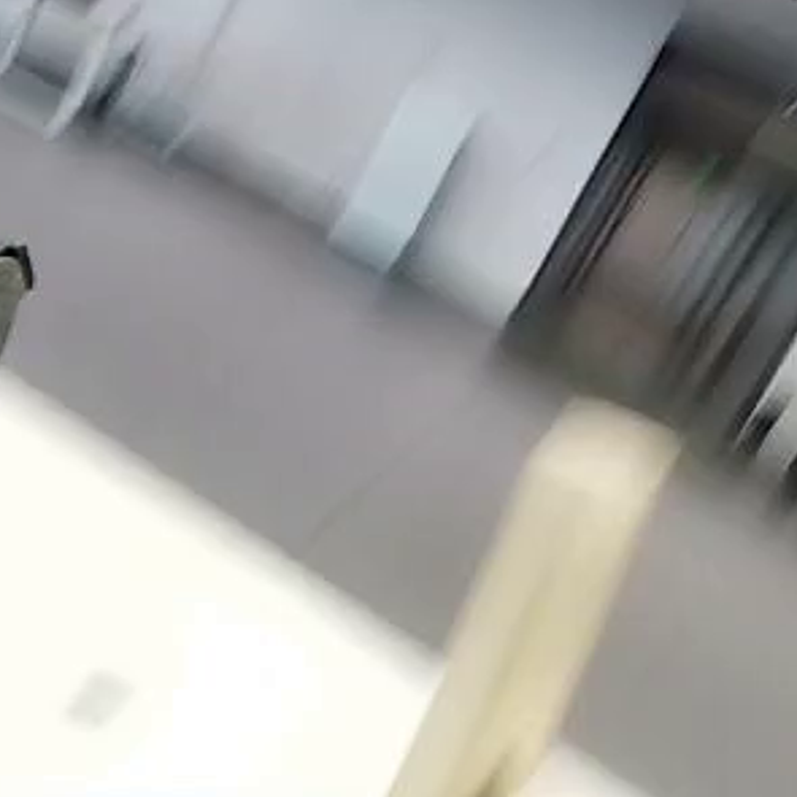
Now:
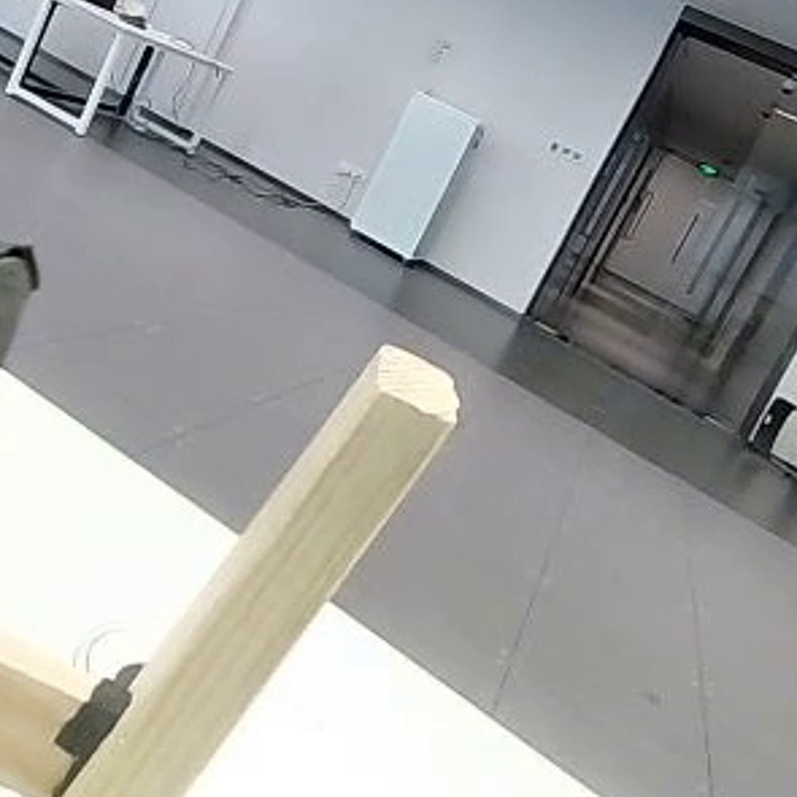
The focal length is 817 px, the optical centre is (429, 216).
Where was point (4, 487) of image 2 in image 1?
out of view
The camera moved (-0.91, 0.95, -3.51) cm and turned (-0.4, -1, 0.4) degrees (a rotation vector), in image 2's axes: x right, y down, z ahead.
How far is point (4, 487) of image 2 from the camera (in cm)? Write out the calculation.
Match in image 1: out of view, so can't triangulate
Estimated depth ~ 41.8 cm
